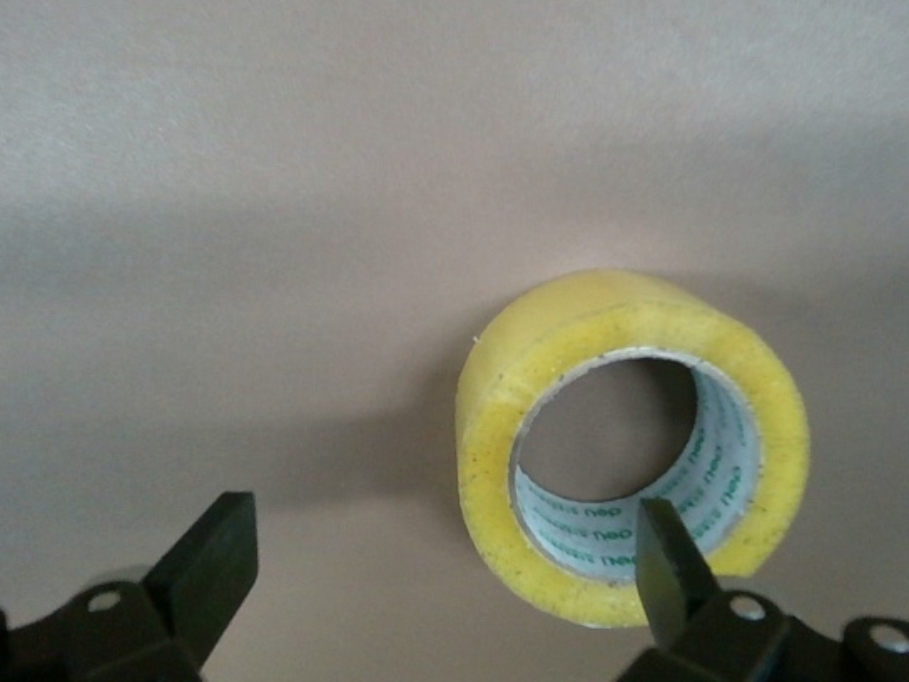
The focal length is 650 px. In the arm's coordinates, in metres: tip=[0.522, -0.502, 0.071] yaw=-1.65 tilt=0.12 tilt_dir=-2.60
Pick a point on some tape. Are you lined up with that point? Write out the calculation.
Tape: pixel (562, 552)
Where the gripper would land: (445, 418)
Gap right in the image ≈ 0.035 m
Gap up in the image ≈ -0.028 m
Image right, in the arm's axes = (cos(yaw), sin(yaw)) = (cos(-1.65), sin(-1.65)) = (-0.079, -0.997)
Image up, in the arm's axes = (-sin(yaw), cos(yaw)) = (0.997, -0.079)
Move = gap right × image right + gap up × image up = 0.035 × (-0.079, -0.997) + (-0.028) × (0.997, -0.079) = (-0.031, -0.033) m
New position = tip + move = (0.522, -0.502) + (-0.031, -0.033) = (0.491, -0.535) m
Length of the move = √((-0.031)² + (-0.033)²) = 0.045 m
Lined up (within 0.02 m)? 0.045 ≥ 0.02, so no
